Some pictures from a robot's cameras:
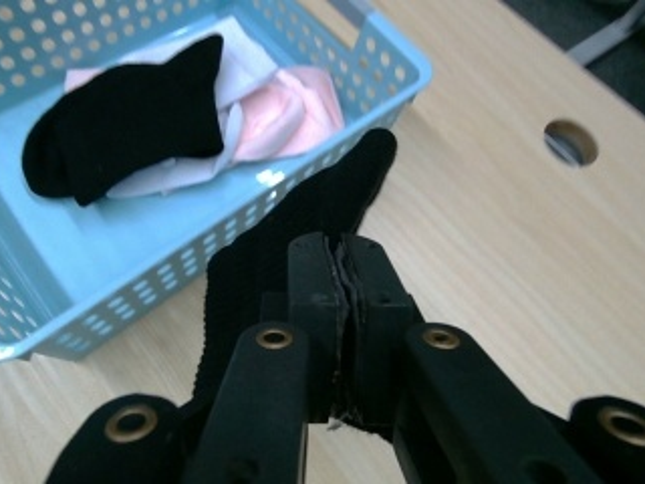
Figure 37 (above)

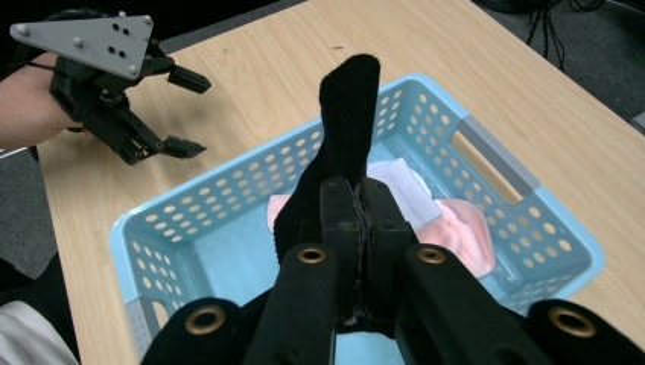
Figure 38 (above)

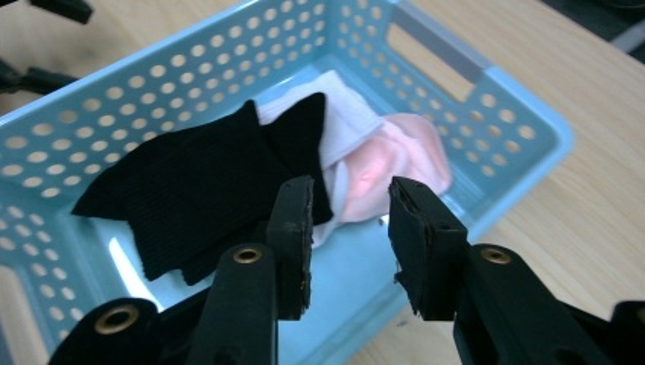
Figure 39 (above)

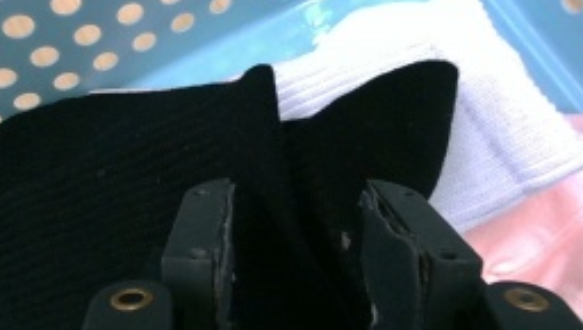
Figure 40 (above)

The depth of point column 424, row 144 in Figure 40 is 4.6 inches.
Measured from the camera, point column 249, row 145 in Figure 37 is 12.3 inches away.
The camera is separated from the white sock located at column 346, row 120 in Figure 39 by 9.6 inches.
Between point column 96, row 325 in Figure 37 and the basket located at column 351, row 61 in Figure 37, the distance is 9.7 inches.
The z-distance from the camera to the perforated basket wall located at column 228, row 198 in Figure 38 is 11.6 inches.
